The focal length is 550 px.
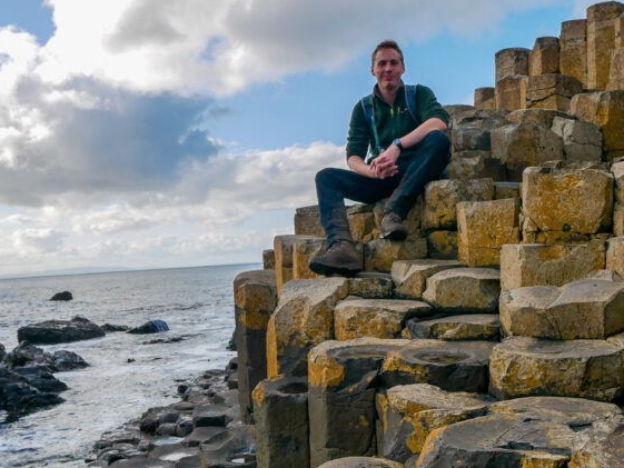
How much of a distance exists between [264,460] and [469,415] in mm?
2375

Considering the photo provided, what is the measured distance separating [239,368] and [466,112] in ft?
16.7

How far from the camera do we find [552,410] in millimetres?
2708

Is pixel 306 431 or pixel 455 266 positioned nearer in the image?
pixel 306 431

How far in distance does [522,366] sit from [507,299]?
0.88 m

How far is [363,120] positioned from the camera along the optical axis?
613 centimetres

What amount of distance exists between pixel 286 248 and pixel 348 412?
3003mm

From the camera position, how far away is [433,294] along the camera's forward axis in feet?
15.5

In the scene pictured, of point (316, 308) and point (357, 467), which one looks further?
point (316, 308)

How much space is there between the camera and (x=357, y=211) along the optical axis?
20.4 ft

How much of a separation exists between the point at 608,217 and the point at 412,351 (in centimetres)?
204

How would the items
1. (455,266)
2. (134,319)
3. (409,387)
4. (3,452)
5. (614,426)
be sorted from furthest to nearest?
1. (134,319)
2. (3,452)
3. (455,266)
4. (409,387)
5. (614,426)

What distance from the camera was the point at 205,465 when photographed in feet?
18.9

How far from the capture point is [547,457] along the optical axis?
217cm

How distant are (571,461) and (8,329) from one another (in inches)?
1523

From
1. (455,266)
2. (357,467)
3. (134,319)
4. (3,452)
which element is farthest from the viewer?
(134,319)

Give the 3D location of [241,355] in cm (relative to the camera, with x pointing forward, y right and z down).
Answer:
(720, -89, 156)

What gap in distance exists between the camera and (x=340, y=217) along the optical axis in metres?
5.66

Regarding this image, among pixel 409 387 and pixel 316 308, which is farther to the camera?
pixel 316 308

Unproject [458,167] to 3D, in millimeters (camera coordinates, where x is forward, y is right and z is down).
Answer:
(6218, 1691, -768)

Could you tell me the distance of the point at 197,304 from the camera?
49052mm

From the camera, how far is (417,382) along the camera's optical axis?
3.50 meters

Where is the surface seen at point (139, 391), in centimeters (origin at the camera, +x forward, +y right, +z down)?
(1401, -422, 390)
